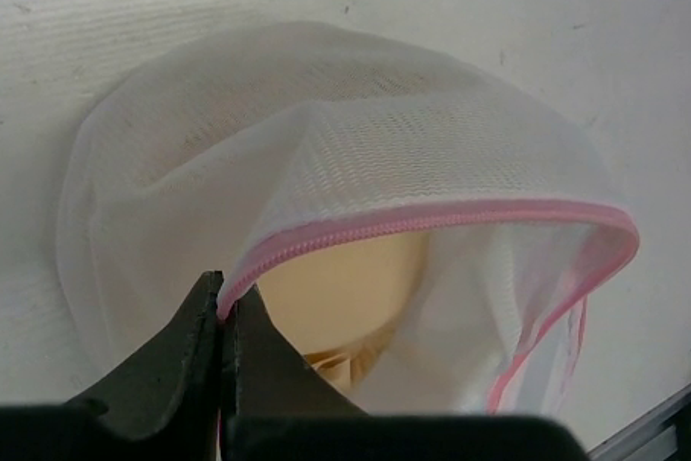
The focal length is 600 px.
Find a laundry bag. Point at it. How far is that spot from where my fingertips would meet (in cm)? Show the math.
Where the fingertips would meet: pixel (235, 275), depth ≈ 14.8 cm
Laundry bag: pixel (422, 221), depth ≈ 12.0 cm
Ahead = object depth - fingertip depth = 12.0 - 14.8 = -2.8 cm
Right of the fingertips ≈ 3.9 cm
Down from the fingertips ≈ -1.5 cm
Distance = sqrt(ahead^2 + right^2 + down^2) = sqrt((-2.8)^2 + 3.9^2 + (-1.5)^2) = 5.0 cm
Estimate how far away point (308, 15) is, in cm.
26.7
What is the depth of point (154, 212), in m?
0.213
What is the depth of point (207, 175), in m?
0.208
